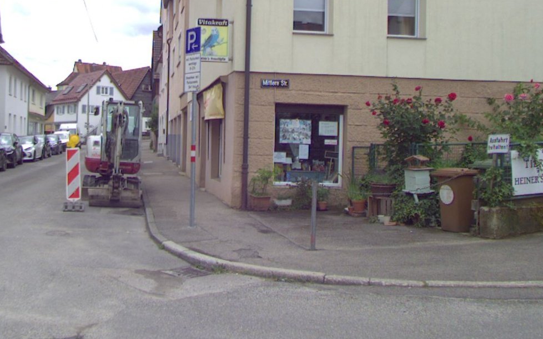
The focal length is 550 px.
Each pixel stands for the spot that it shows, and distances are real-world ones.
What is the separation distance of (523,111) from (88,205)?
28.7 feet

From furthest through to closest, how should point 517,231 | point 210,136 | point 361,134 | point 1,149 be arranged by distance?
point 1,149, point 210,136, point 361,134, point 517,231

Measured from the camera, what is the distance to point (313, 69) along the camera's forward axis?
39.5 feet

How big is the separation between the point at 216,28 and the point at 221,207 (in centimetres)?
368

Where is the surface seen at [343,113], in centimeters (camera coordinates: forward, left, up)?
(1250, -154, 119)

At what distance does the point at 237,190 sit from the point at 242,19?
3493 millimetres

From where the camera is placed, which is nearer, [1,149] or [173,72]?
[1,149]

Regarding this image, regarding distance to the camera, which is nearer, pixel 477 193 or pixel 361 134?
pixel 477 193

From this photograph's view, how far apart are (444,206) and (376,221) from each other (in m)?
1.13

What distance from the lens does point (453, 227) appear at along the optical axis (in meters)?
8.89

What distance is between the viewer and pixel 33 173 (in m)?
19.6

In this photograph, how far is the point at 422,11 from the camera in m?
12.9

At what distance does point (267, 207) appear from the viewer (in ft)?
37.7

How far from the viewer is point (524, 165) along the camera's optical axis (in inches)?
328

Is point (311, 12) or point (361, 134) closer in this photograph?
point (361, 134)

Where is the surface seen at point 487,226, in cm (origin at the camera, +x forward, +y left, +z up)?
(826, -289, -73)

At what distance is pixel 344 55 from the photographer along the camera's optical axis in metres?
12.2

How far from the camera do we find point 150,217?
387 inches

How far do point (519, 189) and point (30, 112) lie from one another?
149 ft

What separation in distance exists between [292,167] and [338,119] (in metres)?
1.67

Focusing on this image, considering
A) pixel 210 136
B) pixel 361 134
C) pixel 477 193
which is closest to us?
pixel 477 193

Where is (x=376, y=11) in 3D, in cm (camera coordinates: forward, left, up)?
(1233, -224, 330)

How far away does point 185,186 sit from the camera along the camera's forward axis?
1625 cm
